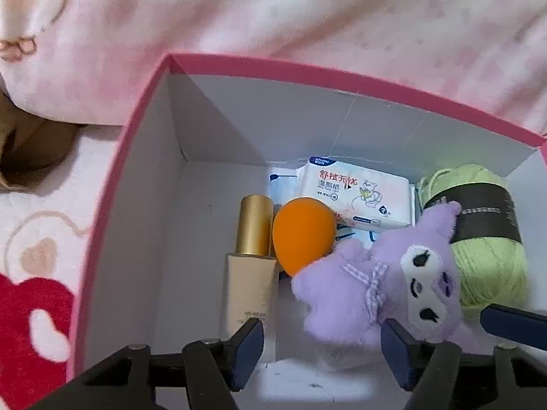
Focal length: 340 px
Q1. If the camera had to dodge the purple plush toy, which way should it dodge, right or left?
A1. left

Q2. Would a robot that believes the purple plush toy is further right than the orange ball in this view be mistaken?
A2. no

